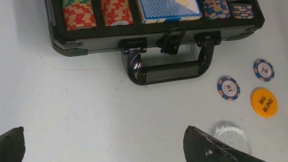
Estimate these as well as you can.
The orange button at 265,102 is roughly 5 centimetres across.
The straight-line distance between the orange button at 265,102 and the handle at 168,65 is 19 centimetres.
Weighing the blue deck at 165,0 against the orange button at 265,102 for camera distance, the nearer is the blue deck.
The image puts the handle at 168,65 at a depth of 40 centimetres.
